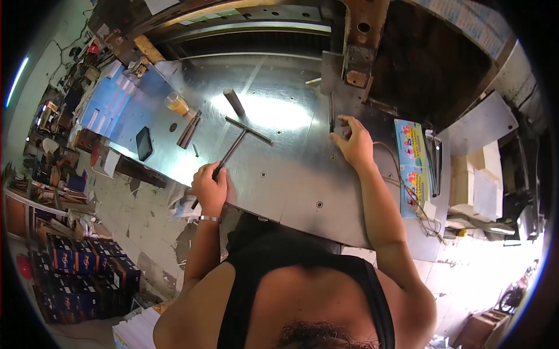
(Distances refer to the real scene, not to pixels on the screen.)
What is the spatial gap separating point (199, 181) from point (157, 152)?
297mm

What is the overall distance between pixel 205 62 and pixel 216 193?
24.31 inches

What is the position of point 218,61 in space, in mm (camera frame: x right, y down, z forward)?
(-247, -494, 647)

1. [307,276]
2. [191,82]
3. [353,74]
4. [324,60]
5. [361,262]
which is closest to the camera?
[307,276]

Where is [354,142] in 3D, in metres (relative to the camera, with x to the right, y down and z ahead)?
(0.196, -0.079, 0.404)

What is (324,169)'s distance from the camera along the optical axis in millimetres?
478

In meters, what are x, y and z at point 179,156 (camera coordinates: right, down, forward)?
(-0.329, -0.063, 0.563)

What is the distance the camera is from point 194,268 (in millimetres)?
368

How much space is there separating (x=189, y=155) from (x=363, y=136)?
53.0 centimetres

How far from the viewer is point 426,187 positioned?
1.290ft

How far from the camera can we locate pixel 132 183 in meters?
1.433

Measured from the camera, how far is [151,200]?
1.375 meters

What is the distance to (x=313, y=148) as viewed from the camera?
19.46 inches

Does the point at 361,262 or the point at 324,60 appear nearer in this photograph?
the point at 361,262

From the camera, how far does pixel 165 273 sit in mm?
1197

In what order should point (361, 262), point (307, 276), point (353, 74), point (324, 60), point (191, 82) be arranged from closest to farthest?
point (307, 276) → point (361, 262) → point (353, 74) → point (324, 60) → point (191, 82)

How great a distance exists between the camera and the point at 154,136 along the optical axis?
61.6 centimetres

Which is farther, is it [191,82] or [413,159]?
[191,82]

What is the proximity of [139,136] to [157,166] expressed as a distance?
211mm

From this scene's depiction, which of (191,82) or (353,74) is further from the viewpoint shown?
(191,82)

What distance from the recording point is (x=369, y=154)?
405 mm

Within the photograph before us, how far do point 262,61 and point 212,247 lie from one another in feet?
2.200

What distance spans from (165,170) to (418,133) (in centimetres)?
86.6
